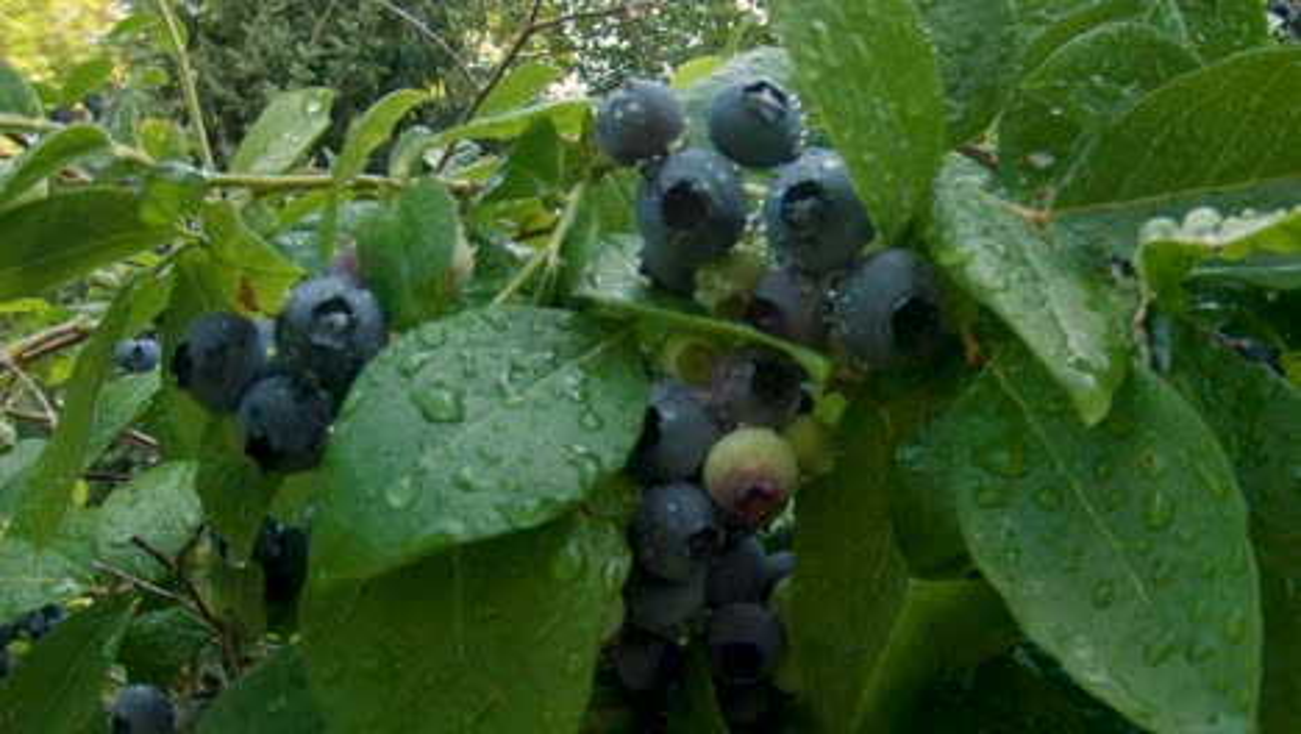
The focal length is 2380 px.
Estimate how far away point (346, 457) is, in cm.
27.0
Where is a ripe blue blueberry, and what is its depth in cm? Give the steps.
Position in the image: (815, 215)
Edges: (804, 151), (827, 271)
Apparent size = √((827 − 804)² + (271 − 151)²) = 122 px
Actual size ≈ 1.5 cm
Distance = focal length × actual size ÷ apparent size = 2380 × 1.5 ÷ 122 = 29.3 cm
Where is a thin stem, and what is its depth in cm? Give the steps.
Position in the image: (549, 248)
Edges: (496, 304), (587, 184)
Apparent size = √((587 − 496)² + (304 − 184)²) = 151 px
Actual size ≈ 2.0 cm
Distance = focal length × actual size ÷ apparent size = 2380 × 2.0 ÷ 151 = 31.5 cm
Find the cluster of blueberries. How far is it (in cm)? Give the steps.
Position in the image: (713, 532)
Edges: (660, 704), (738, 348)
Apparent size = √((738 − 660)² + (704 − 348)²) = 364 px
Actual size ≈ 4.6 cm
Distance = focal length × actual size ÷ apparent size = 2380 × 4.6 ÷ 364 = 30.1 cm
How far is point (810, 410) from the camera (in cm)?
31.2
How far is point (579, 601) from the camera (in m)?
0.28
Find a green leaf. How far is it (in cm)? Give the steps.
Position in the image: (473, 435)
Edges: (312, 529), (635, 343)
Apparent size = √((635 − 312)² + (529 − 343)²) = 373 px
Actual size ≈ 4.3 cm
Distance = focal length × actual size ÷ apparent size = 2380 × 4.3 ÷ 373 = 27.4 cm
